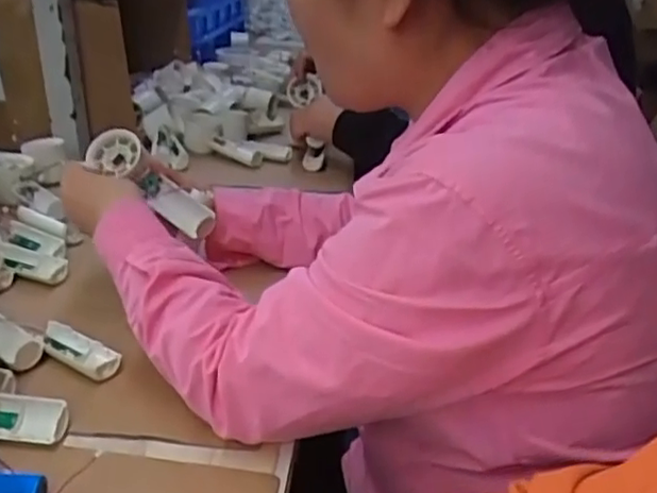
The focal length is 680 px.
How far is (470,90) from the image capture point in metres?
0.438

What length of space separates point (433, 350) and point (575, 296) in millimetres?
87

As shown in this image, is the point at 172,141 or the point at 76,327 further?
the point at 172,141

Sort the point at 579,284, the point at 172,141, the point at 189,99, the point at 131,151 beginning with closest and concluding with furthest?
1. the point at 579,284
2. the point at 131,151
3. the point at 172,141
4. the point at 189,99

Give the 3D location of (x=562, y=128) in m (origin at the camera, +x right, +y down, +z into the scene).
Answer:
(0.139, -0.070, 0.402)

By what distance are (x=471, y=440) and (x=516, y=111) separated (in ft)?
0.725

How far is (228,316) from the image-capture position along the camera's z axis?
0.503m

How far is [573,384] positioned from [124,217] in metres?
0.362

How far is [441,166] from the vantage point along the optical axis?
1.259 feet

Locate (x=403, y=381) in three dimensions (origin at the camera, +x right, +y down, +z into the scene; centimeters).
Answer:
(4.6, 8.3, 41.5)

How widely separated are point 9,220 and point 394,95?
1.657 ft

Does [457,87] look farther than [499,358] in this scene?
Yes

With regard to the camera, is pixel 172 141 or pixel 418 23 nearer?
pixel 418 23

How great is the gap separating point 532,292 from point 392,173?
0.110 meters

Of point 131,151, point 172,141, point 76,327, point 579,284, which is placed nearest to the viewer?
point 579,284

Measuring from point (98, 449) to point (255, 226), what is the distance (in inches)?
12.00

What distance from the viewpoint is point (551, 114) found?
40.7 centimetres

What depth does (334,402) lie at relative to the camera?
0.432 m

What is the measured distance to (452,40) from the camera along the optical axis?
0.474m

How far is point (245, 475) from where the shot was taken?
1.606ft

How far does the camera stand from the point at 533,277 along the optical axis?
1.241ft

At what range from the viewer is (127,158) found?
0.691m

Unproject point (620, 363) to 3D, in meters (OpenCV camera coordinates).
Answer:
(0.177, 0.071, 0.412)
